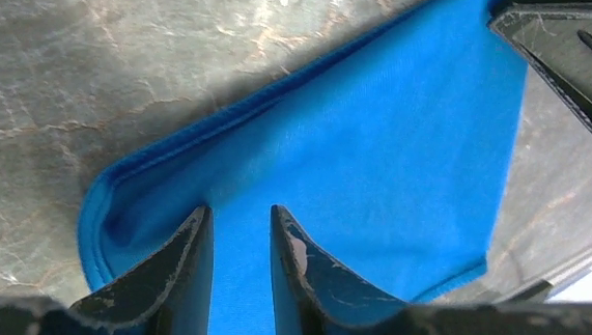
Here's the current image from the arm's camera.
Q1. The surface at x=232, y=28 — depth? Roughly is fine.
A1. approx. 15 cm

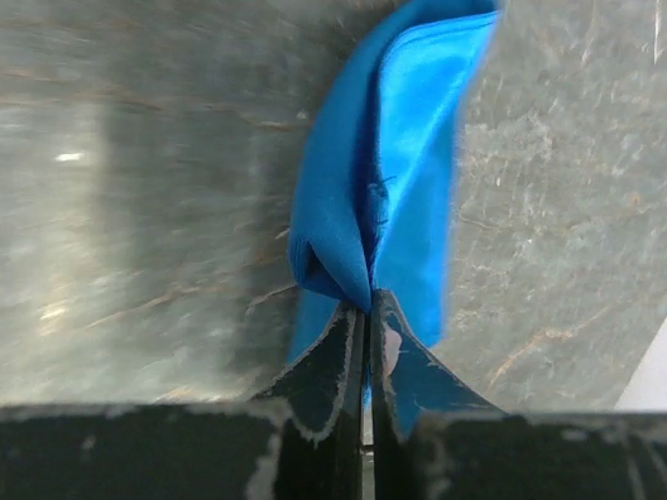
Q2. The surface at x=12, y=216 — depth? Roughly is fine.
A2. approx. 22 cm

